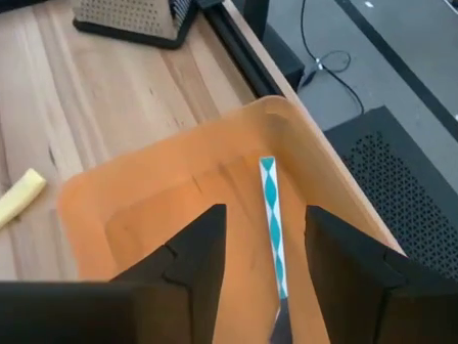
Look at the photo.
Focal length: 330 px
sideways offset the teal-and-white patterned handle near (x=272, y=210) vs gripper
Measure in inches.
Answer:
Right 0.7 in
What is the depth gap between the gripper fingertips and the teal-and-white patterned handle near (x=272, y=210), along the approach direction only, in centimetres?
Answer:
15.3 cm
